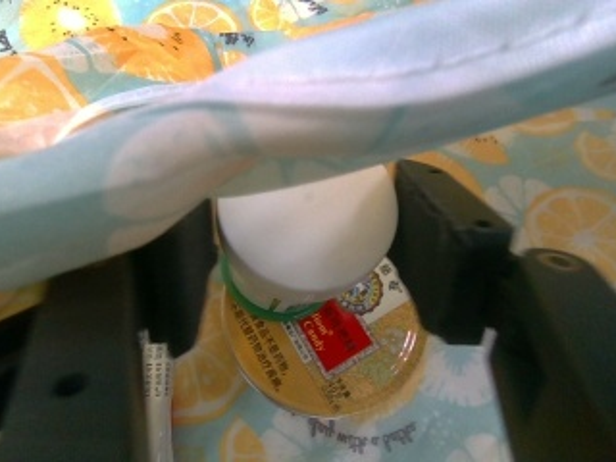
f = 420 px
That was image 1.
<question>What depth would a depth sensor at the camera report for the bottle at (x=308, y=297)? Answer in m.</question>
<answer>Its depth is about 0.083 m.</answer>
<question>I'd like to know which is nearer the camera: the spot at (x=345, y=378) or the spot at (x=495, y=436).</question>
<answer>It's the spot at (x=345, y=378).</answer>
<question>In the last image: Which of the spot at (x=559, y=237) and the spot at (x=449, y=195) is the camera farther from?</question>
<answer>The spot at (x=559, y=237) is deeper.</answer>
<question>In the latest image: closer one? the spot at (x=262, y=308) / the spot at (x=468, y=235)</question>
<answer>It looks like the spot at (x=468, y=235) is nearer.</answer>
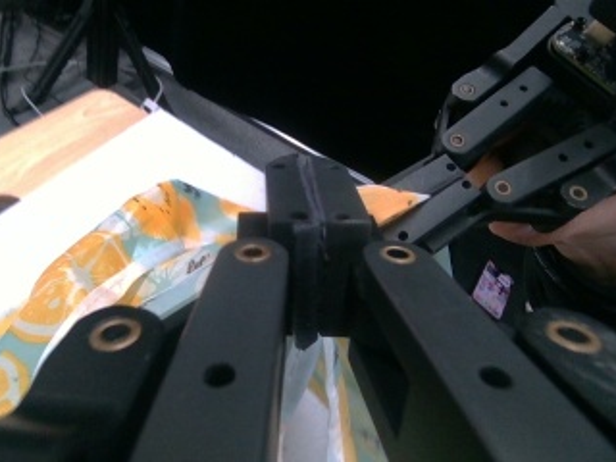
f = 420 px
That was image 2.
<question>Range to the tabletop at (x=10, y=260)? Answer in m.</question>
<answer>Looks like 0.356 m.</answer>
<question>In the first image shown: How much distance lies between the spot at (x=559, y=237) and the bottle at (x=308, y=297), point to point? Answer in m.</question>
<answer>Approximately 0.151 m.</answer>
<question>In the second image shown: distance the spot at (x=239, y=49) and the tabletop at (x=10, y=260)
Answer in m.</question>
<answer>It comes to 1.201 m.</answer>
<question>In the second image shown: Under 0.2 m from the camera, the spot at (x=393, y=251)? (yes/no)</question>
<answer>Yes</answer>
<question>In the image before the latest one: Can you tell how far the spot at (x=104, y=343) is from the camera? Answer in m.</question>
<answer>Roughly 0.052 m.</answer>
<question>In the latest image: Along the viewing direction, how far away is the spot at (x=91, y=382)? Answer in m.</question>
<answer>0.048 m.</answer>
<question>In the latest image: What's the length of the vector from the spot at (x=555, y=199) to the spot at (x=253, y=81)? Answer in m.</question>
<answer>Roughly 1.406 m.</answer>
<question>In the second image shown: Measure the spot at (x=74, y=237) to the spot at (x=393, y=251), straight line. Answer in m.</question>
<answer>They're about 0.399 m apart.</answer>
